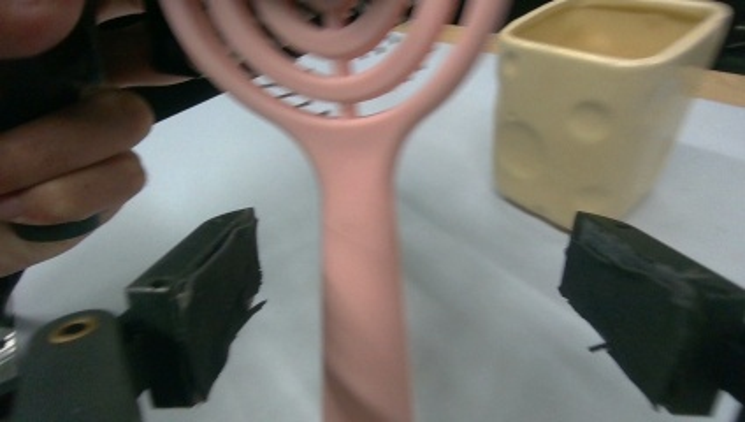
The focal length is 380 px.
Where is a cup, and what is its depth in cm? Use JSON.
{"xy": [603, 58], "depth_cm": 16.3}
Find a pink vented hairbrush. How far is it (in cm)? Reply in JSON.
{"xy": [350, 143], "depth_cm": 8.4}
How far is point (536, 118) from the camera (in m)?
0.201
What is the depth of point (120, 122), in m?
0.109
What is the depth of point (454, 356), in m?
0.194
